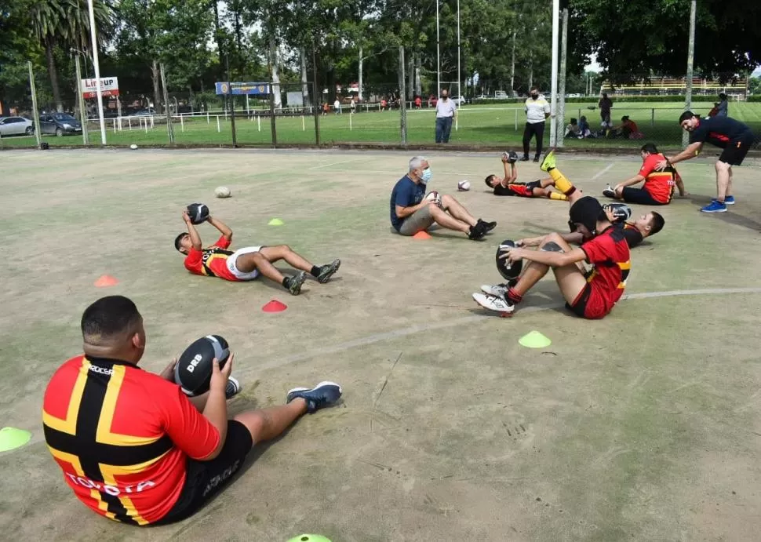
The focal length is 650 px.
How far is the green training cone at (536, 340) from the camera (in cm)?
516.4
